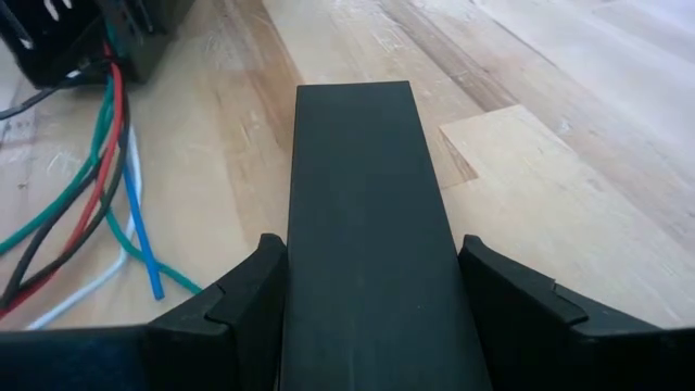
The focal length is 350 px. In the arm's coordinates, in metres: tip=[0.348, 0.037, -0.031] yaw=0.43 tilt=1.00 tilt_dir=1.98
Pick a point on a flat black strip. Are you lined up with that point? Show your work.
Flat black strip: pixel (358, 196)
Where the gripper would land if it went straight down: (381, 256)
Gap right in the picture ≈ -0.007 m
Gap up in the picture ≈ 0.013 m
Picture right, in the arm's axes = (cos(yaw), sin(yaw)) = (cos(0.43), sin(0.43)) = (0.909, 0.417)
Picture up, in the arm's axes = (-sin(yaw), cos(yaw)) = (-0.417, 0.909)
Move = gap right · picture right + gap up · picture up = -0.007 · (0.909, 0.417) + 0.013 · (-0.417, 0.909) = (-0.012, 0.009) m
Goal = tip + move = (0.348, 0.037) + (-0.012, 0.009) = (0.336, 0.046) m
Length of the move = √((-0.012)² + 0.009²) = 0.015 m
Lined up (within 0.02 m)? 0.015 < 0.02, so yes
